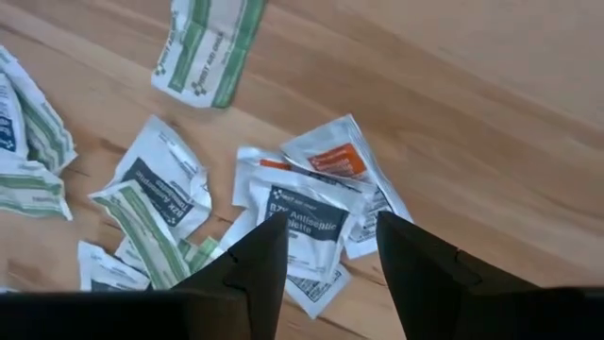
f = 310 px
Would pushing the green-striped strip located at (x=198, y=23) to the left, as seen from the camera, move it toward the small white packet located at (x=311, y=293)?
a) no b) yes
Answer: a
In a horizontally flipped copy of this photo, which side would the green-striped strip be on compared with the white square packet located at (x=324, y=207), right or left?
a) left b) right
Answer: b
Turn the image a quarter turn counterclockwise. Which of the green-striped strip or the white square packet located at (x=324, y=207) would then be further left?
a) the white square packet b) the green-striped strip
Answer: b
